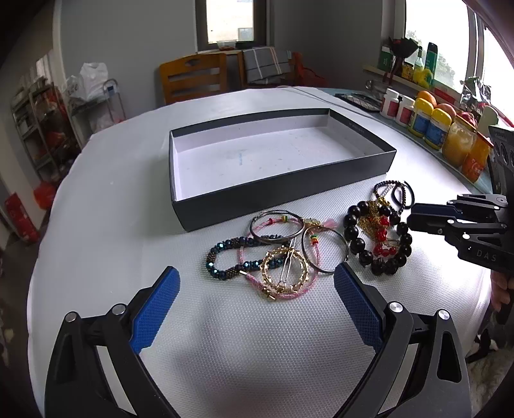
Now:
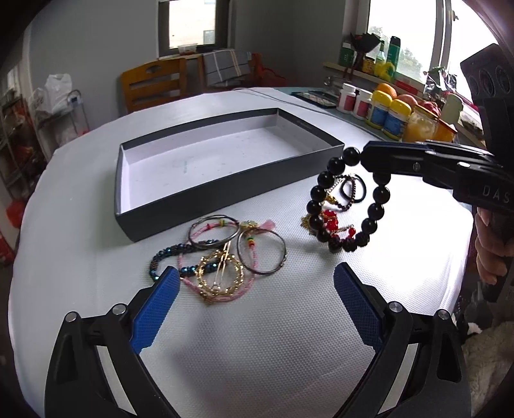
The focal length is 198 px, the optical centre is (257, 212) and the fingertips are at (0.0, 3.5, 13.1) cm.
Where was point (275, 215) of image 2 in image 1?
[336, 214]
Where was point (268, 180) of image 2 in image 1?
[327, 179]
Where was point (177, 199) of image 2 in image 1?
[238, 191]
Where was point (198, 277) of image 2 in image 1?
[263, 273]
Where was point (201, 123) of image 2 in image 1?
[254, 117]
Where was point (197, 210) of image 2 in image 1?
[259, 203]
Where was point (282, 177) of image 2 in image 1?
[340, 177]
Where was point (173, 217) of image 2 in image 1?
[232, 209]
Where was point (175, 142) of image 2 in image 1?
[227, 134]
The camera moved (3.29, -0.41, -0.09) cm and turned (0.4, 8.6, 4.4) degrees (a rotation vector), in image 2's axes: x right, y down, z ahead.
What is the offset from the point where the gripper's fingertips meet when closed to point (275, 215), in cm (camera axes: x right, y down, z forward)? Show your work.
In image 1: (336, 214)
Lens distortion: too large to triangulate
Estimated depth ≈ 20.9 cm
Right of the camera = (x - centre x) * depth / focal length = (275 - 257) * 20.9 / 198 = 1.9 cm
Down from the camera = (y - centre y) * depth / focal length = (215 - 212) * 20.9 / 198 = 0.3 cm
Offset = (right, down, depth) - fingertips = (1.9, 0.3, 20.9) - (0.0, 3.5, 13.1) = (1.9, -3.2, 7.8) cm
Is that point where the fingertips would close? no
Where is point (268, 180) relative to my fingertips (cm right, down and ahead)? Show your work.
In image 1: (327, 179)
Lens distortion: too large to triangulate
Estimated depth ≈ 21.8 cm
Right of the camera = (x - centre x) * depth / focal length = (268 - 257) * 21.8 / 198 = 1.2 cm
Down from the camera = (y - centre y) * depth / focal length = (180 - 212) * 21.8 / 198 = -3.5 cm
Offset = (right, down, depth) - fingertips = (1.2, -3.5, 21.8) - (0.0, 3.5, 13.1) = (1.2, -7.0, 8.7) cm
Is that point where the fingertips would close? no
